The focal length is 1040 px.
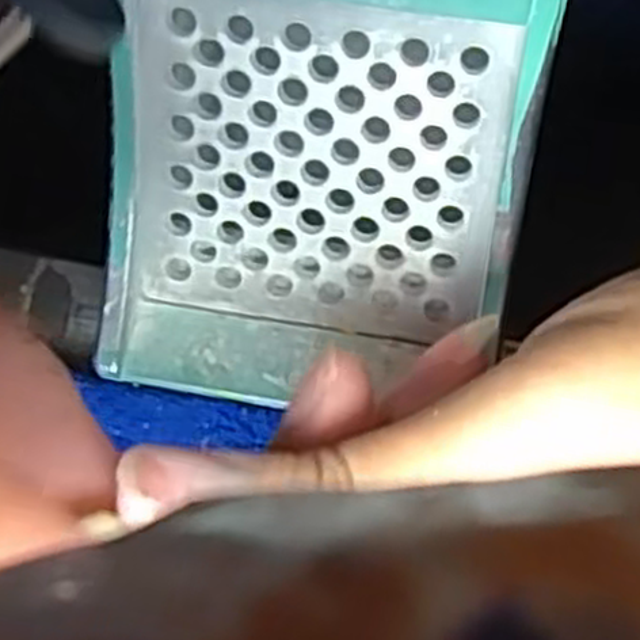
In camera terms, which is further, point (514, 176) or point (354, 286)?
point (354, 286)

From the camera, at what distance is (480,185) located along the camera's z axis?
0.180 metres

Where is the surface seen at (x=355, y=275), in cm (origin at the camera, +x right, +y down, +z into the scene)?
(0.7, -0.8, 19.6)

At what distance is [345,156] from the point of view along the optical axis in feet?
0.597

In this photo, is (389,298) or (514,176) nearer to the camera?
(514,176)

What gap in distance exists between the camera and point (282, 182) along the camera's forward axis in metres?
0.187

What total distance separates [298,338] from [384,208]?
3.2 centimetres

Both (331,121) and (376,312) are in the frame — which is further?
(376,312)

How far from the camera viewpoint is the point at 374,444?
0.130m

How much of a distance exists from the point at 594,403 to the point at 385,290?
0.265 ft

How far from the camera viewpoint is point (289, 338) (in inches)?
7.95

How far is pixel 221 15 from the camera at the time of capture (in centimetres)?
17.0

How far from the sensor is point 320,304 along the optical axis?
200 mm

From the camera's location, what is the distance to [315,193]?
0.187 m

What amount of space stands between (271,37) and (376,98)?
0.021 meters

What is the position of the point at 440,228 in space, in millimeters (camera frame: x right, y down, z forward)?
(22, -16, 187)

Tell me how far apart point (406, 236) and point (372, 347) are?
24 millimetres

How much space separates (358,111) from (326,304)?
0.041 meters

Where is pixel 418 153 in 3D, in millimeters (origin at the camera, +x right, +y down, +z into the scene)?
(17, -29, 179)

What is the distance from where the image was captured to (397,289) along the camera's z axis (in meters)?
0.195
